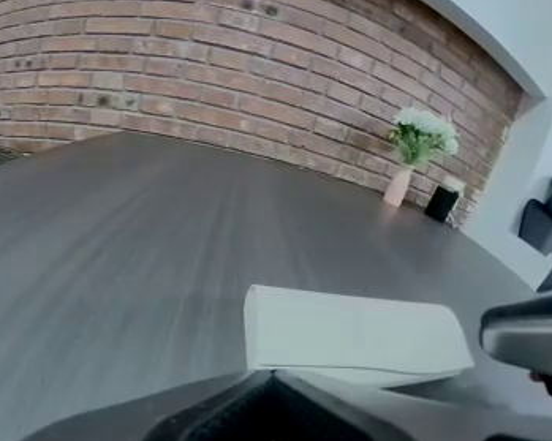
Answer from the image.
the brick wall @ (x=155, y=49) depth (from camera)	0.59 meters.
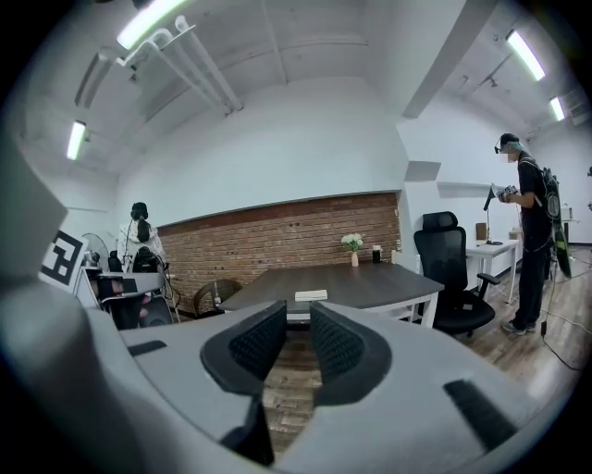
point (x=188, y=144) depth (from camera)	1.50 meters.
